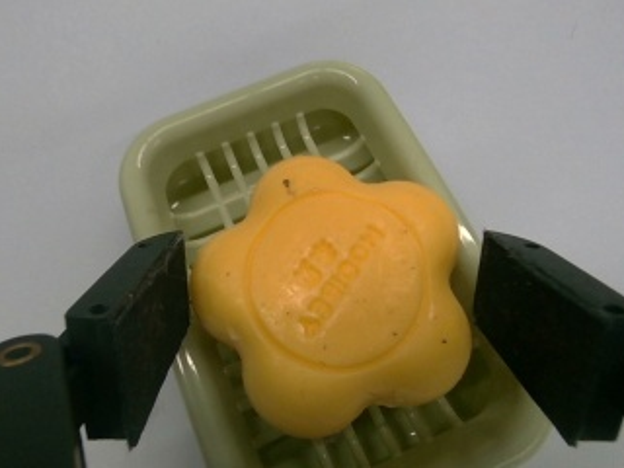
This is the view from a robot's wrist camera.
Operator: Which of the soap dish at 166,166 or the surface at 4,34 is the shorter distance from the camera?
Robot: The soap dish at 166,166, it seems.
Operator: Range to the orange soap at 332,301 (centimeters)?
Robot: Roughly 8.7 centimeters from the viewpoint.
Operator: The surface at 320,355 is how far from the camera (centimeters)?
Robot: The surface at 320,355 sits about 8.4 centimeters away.
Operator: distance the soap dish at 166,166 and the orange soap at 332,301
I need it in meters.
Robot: Somewhere around 0.072 meters.
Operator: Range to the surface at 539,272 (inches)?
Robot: 3.0 inches.
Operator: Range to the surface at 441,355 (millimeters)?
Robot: Maybe 87 millimeters.
